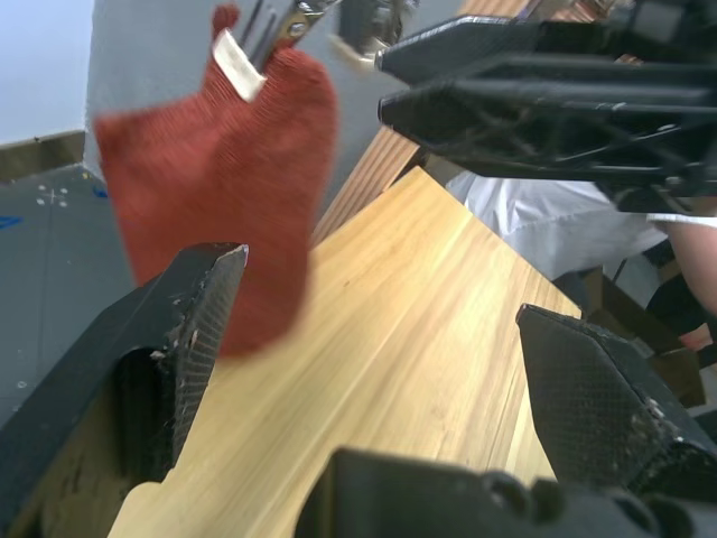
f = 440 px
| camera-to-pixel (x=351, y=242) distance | 17 inches |
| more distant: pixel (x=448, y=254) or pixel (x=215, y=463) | pixel (x=448, y=254) |
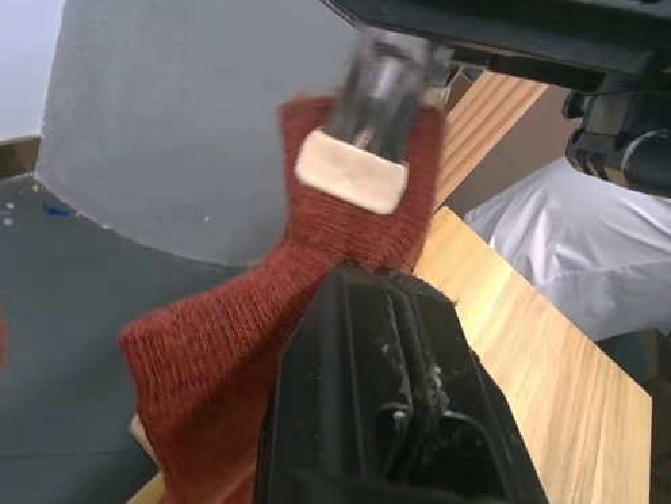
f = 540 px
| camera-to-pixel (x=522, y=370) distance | 17 inches |
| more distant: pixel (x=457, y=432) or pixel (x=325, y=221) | pixel (x=325, y=221) |
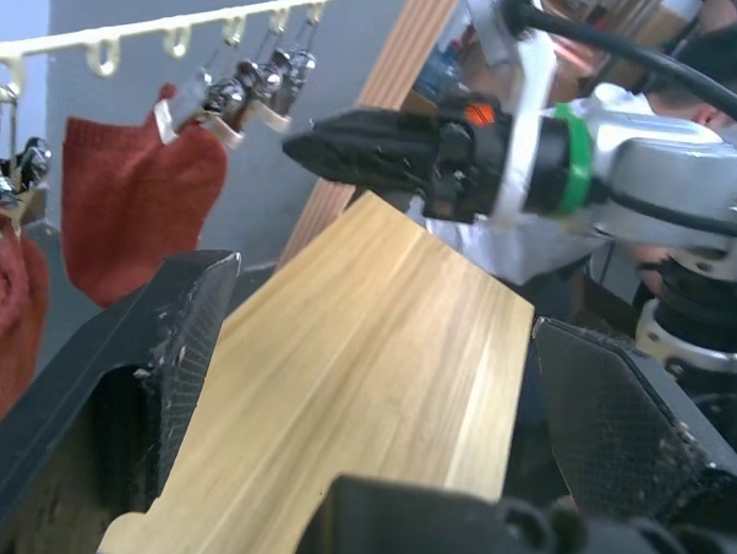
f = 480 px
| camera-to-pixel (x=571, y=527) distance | 2 inches |
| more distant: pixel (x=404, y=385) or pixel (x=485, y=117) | pixel (x=404, y=385) |
